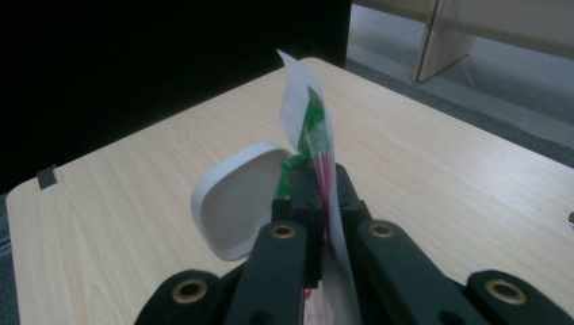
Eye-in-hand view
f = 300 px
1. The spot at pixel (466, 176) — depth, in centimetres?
37.9
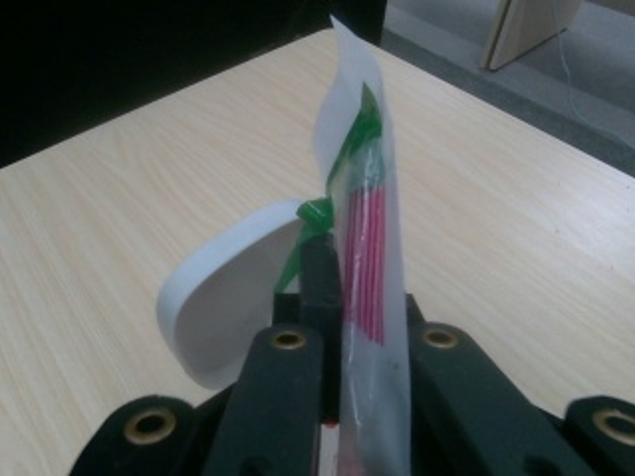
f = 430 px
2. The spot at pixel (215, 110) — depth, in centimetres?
47.3
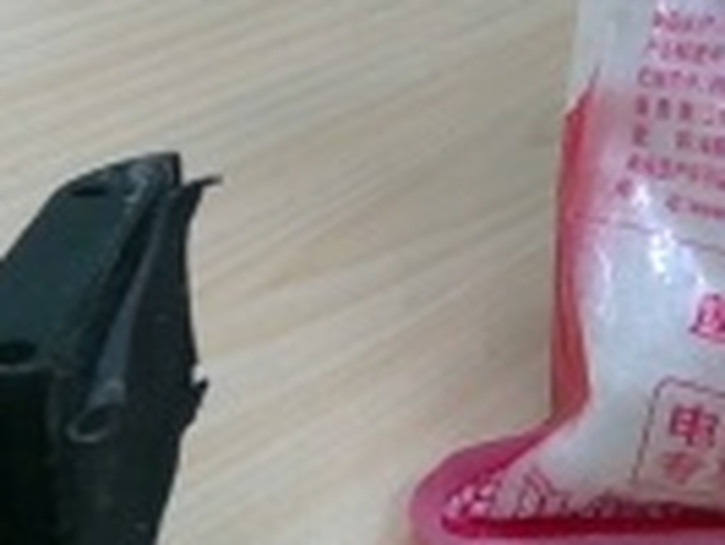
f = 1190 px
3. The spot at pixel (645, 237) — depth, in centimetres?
21.4
